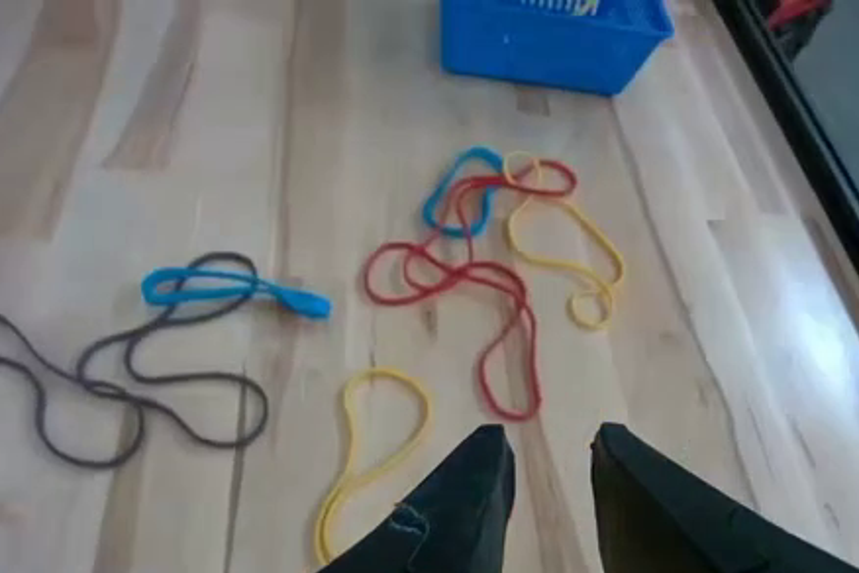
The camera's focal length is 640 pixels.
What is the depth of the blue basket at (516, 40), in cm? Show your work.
Actual span ≈ 13.5 cm
Edge pixels: (442, 47), (654, 47)
Span in pixels = 654 - 442 = 212 px
Depth = focal length * actual span / span in pixels = 640 * 13.5 / 212 = 40.8 cm
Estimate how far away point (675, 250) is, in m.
0.38
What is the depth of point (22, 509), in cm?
22.8
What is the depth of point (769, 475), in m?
0.31
